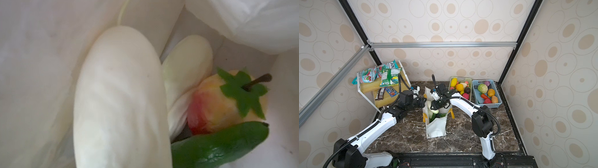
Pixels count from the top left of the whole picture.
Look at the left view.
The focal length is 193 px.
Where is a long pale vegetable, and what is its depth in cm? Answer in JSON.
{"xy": [121, 128], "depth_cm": 7.4}
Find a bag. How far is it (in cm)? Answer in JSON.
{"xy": [5, 39], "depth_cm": 5.1}
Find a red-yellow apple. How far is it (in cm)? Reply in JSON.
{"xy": [228, 104], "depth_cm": 13.2}
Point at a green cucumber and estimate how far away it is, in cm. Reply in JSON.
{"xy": [219, 149], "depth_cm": 12.8}
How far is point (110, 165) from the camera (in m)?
0.07
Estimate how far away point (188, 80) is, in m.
0.16
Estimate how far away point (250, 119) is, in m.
0.13
